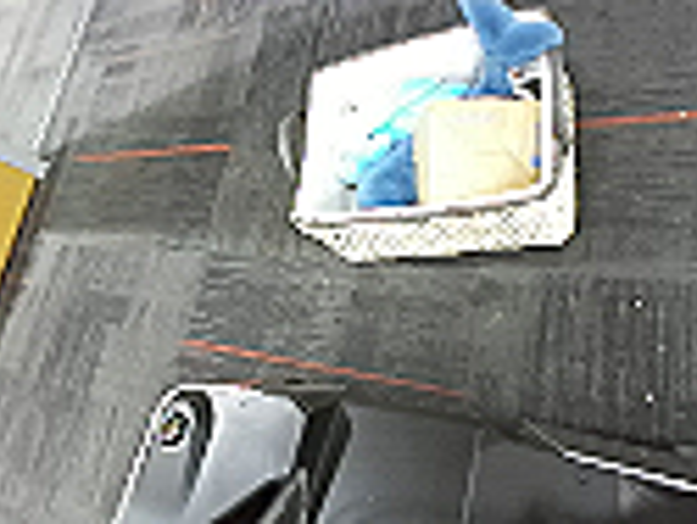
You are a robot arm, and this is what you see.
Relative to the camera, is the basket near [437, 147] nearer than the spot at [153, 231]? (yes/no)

yes

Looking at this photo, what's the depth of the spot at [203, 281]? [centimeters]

106.4 cm

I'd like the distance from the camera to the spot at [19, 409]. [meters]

1.247 m

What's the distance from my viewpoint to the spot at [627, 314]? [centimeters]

63.9 cm

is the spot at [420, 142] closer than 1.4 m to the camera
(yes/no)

yes

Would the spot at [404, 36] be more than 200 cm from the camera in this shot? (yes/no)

no

